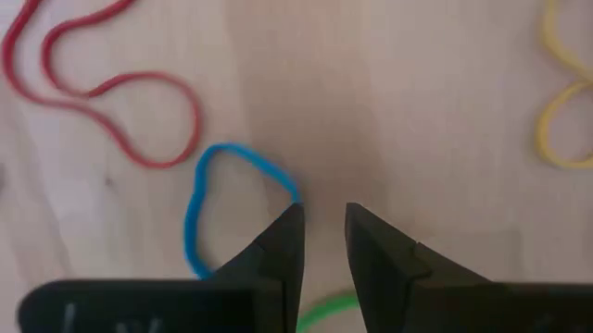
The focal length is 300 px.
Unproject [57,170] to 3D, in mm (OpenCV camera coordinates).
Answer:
(-98, 1, 123)

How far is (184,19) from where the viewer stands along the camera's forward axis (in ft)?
0.358

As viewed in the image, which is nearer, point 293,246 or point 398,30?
point 293,246

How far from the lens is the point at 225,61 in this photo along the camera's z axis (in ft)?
0.362

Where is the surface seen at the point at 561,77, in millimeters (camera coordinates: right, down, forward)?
(91, -31, 102)

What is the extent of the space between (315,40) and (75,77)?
0.094 metres

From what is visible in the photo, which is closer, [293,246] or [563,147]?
[293,246]

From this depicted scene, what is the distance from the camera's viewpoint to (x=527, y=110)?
0.343 ft

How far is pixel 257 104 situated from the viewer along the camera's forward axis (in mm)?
112

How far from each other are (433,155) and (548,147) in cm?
4.0

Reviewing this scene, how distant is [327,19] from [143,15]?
0.068 meters

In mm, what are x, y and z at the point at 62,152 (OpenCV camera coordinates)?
(-95, -6, 121)

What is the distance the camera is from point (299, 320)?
12.4 centimetres

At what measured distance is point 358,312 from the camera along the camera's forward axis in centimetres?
12.2

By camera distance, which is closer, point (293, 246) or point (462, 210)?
point (293, 246)

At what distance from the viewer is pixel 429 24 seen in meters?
0.103

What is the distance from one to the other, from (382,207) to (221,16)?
0.302ft

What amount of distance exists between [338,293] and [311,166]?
0.053 meters

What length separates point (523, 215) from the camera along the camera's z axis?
11.0 cm

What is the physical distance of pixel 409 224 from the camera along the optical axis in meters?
0.114

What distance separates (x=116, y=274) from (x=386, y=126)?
5.01 inches
